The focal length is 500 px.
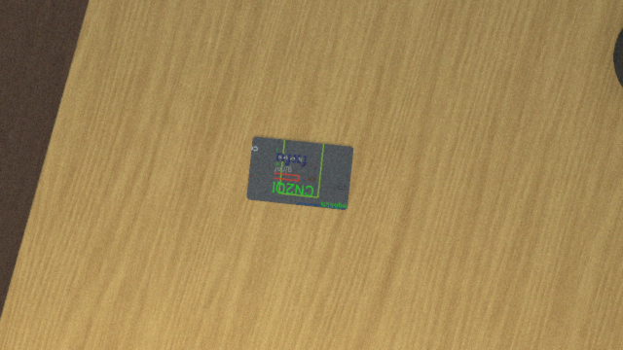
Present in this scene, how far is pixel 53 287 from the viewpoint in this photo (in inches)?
17.01

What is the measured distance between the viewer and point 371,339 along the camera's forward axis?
0.423 metres

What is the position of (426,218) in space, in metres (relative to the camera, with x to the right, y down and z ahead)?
(0.097, 0.036, 0.421)

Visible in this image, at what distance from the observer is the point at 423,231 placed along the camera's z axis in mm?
421

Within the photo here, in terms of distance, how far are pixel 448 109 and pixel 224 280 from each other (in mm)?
238

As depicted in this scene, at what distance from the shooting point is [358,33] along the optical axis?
0.421 m

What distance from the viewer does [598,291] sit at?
1.366 feet

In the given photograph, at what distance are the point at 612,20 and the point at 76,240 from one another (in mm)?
488

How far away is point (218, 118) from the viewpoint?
42.6cm

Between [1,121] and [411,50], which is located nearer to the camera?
[411,50]

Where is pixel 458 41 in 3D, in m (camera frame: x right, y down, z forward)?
(0.122, -0.112, 0.418)

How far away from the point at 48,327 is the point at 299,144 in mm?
269

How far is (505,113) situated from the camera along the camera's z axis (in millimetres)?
417

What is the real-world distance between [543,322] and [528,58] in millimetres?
221

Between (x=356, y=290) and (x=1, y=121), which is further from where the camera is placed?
(x=1, y=121)

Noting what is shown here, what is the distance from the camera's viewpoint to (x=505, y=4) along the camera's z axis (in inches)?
16.40

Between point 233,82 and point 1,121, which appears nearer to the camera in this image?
point 233,82
